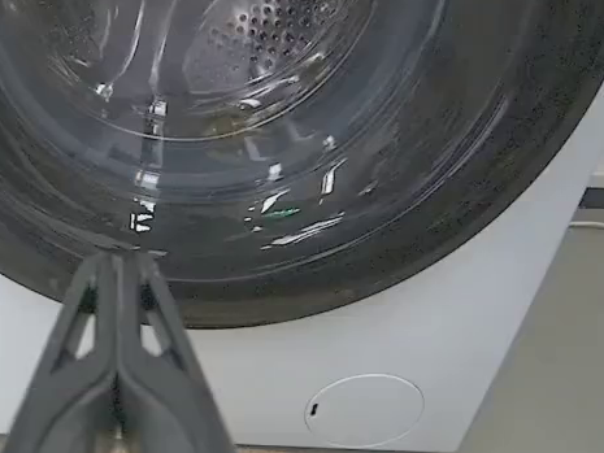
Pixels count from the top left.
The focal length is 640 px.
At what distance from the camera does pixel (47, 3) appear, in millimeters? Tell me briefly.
Depth: 418 millimetres.

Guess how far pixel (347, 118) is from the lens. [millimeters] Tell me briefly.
493 millimetres, roughly.

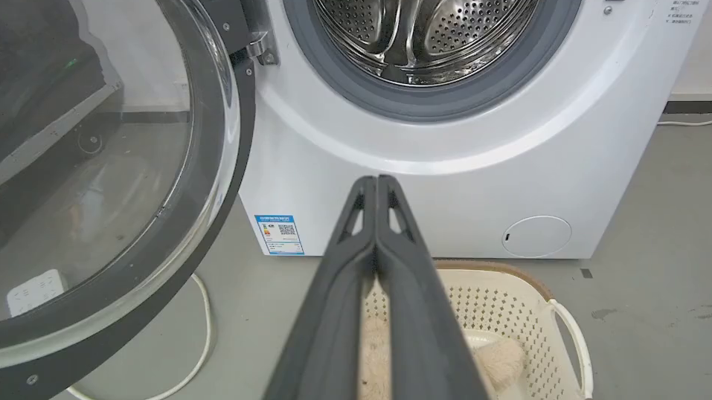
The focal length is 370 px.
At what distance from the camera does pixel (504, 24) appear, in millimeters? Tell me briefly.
Depth: 412 millimetres.

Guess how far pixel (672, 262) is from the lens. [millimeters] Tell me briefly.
637 millimetres, roughly.

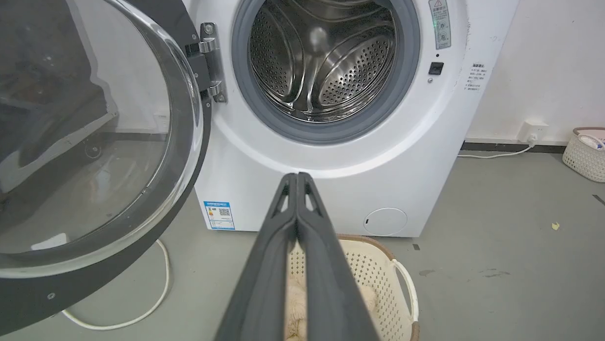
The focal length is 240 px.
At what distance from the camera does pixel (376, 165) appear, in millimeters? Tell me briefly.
Depth: 538 millimetres.

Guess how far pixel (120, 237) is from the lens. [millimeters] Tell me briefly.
272 millimetres, roughly.

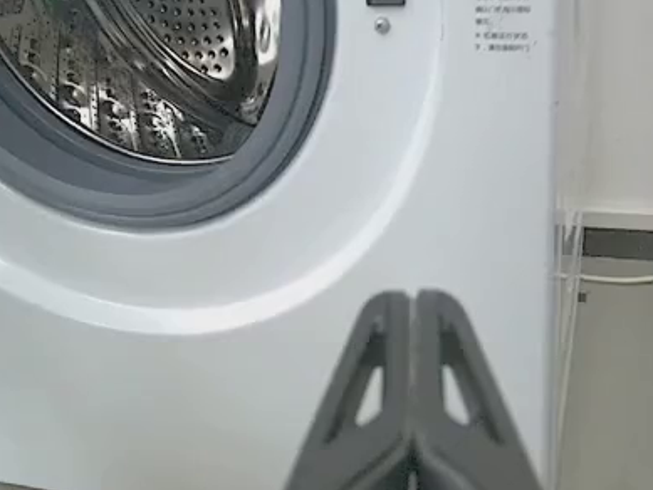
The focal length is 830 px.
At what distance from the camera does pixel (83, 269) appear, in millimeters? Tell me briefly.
Depth: 645 millimetres.

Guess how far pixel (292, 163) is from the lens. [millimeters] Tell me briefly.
539 millimetres, roughly.

